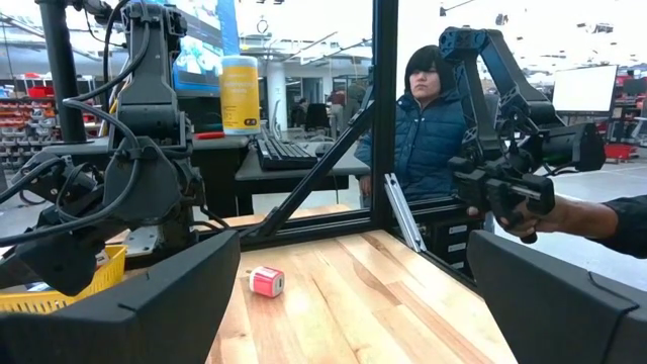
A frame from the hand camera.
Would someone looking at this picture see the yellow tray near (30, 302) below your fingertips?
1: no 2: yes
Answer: 2
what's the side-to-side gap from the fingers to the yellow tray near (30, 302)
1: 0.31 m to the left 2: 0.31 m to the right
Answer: 1
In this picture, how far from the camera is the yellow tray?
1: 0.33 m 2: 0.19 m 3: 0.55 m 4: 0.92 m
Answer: 1
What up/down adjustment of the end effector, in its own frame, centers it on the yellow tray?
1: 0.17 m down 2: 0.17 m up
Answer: 1
